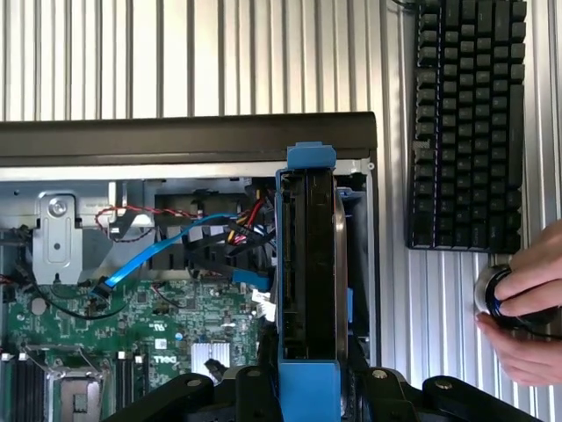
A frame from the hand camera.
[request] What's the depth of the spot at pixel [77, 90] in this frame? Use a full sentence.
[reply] From the lens, the spot at pixel [77, 90] is about 44.1 centimeters away.
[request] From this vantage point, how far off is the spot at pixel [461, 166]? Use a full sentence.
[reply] The depth at the spot at pixel [461, 166] is 38.3 centimeters.
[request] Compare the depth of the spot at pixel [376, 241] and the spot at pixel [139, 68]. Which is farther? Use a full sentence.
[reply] In this photo, of the spot at pixel [376, 241] and the spot at pixel [139, 68], the more distant one is the spot at pixel [139, 68].
